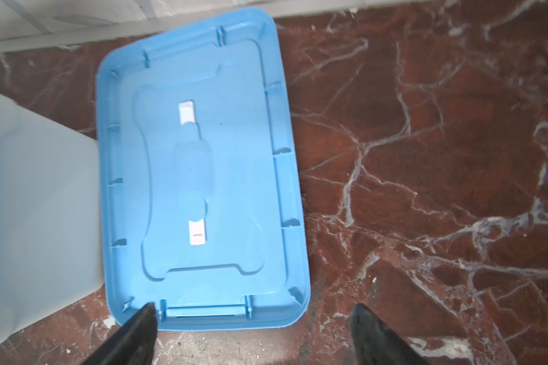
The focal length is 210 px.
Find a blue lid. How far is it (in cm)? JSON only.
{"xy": [205, 252], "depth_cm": 25.4}
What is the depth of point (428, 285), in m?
0.208
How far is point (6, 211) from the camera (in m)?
0.184
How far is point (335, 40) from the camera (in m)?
0.243
